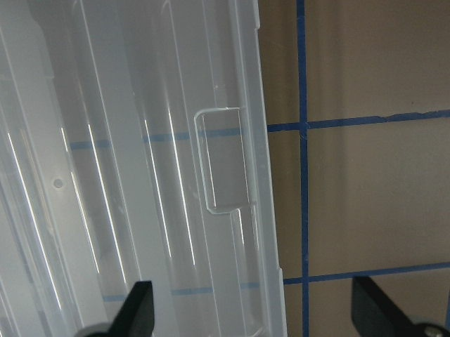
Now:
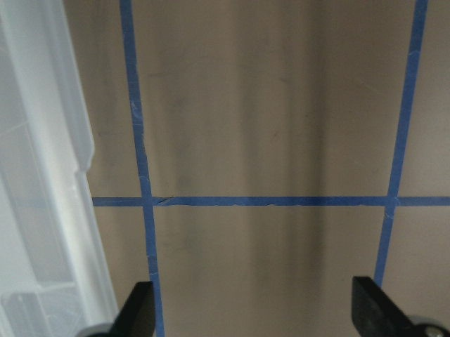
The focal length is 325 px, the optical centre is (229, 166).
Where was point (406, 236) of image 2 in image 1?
[319, 152]
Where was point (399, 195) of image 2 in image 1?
[308, 121]
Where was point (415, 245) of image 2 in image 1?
[326, 159]
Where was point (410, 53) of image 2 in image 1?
[297, 18]
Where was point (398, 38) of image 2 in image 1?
[288, 9]
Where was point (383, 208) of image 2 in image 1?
[298, 131]
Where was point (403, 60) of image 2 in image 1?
[293, 23]
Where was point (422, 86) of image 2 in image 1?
[310, 40]
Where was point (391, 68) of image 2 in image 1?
[286, 29]
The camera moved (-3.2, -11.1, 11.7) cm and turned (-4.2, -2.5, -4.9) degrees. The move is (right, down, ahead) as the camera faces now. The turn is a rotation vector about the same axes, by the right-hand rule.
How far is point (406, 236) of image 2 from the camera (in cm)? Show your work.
Match in image 1: (319, 152)
Lens distortion: small
With the camera's turn undone = (319, 152) rotated by (4.2, 2.5, 4.9) degrees = (337, 136)
Shift in y = 136 - 236 = -100 px
Pixels from centre = 136 - 166 = -30 px
Depth = (focal length · move down - pixels from centre · move ahead) / shift = (325 · (-11.1) - (-30) · 11.7) / (-100) = (-3607.5 - (-351)) / (-100) = -3256.5 / (-100) = 32.6 cm
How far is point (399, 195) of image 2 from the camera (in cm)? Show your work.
Match in image 1: (308, 121)
Lens distortion: small
With the camera's turn undone = (308, 121) rotated by (4.2, 2.5, 4.9) degrees = (329, 104)
Shift in y = 104 - 195 = -91 px
Pixels from centre = 104 - 166 = -62 px
Depth = (focal length · move down - pixels from centre · move ahead) / shift = (325 · (-11.1) - (-62) · 11.7) / (-91) = (-3607.5 - (-725.4)) / (-91) = -2882.1 / (-91) = 31.7 cm
